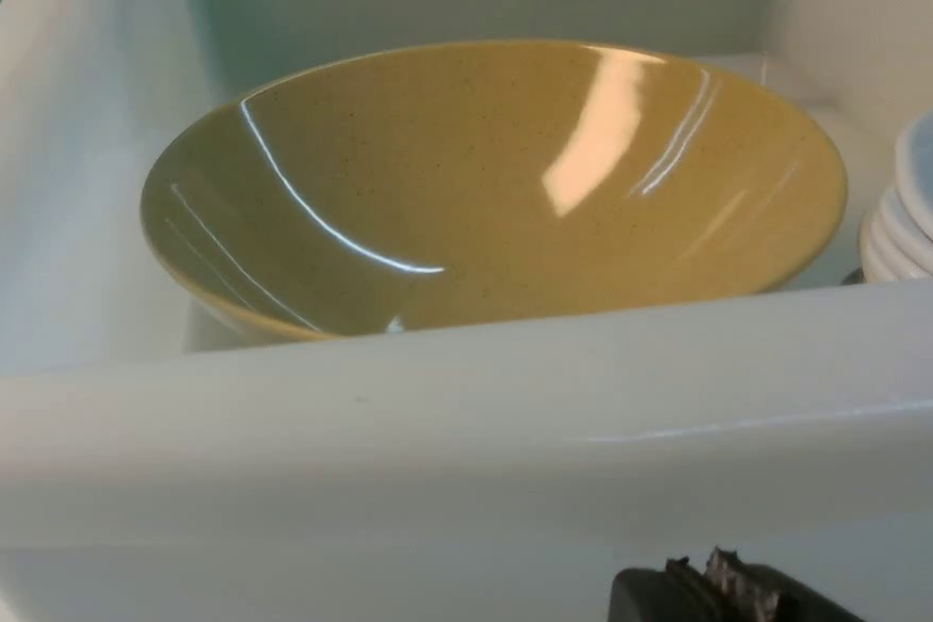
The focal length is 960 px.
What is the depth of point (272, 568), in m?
0.168
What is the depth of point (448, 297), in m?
0.382
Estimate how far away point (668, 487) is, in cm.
12.1
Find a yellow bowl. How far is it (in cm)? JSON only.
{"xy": [463, 182], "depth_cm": 39.9}
